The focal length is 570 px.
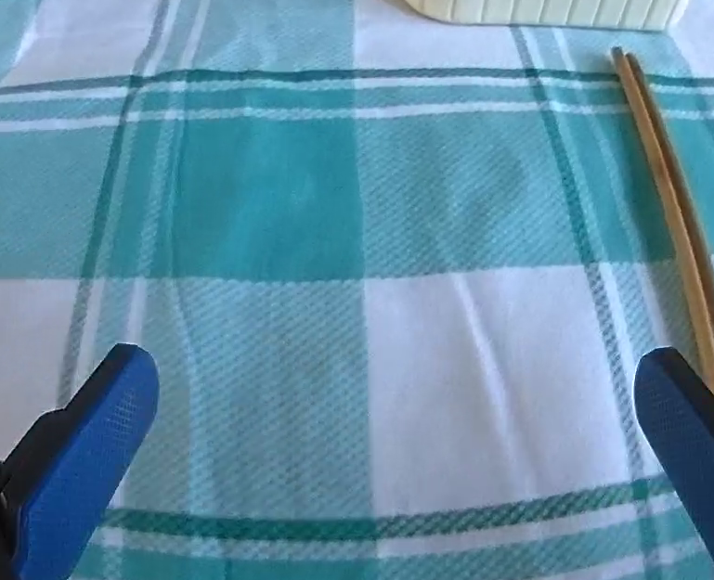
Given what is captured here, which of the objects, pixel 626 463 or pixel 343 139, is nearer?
pixel 626 463

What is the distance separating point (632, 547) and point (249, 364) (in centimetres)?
12.7

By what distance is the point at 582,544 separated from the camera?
0.472ft

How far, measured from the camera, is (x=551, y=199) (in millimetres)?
198

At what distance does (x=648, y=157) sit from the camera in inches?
8.10

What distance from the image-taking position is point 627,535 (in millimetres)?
144

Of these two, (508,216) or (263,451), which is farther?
(508,216)

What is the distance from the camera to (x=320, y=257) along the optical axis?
18.8 centimetres

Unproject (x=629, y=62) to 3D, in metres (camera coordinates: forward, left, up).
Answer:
(0.228, -0.126, 0.102)

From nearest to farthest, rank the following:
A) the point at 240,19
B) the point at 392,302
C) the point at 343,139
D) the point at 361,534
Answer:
the point at 361,534
the point at 392,302
the point at 343,139
the point at 240,19

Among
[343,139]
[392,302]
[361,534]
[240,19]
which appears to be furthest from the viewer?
[240,19]

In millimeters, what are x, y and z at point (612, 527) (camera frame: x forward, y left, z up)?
(146, -72, -72)

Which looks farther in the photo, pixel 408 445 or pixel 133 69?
pixel 133 69

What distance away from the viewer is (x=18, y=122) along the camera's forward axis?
0.705ft

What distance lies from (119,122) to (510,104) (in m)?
0.161

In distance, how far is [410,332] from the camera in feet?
0.579

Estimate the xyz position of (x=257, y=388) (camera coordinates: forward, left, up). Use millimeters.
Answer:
(168, 30, -30)

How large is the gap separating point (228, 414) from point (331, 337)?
3.9cm

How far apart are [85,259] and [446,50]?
0.568ft

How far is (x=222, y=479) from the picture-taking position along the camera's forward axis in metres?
0.155

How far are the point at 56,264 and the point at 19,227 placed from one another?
0.086ft

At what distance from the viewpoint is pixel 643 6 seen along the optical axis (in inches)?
9.20

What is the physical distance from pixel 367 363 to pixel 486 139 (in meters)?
0.099
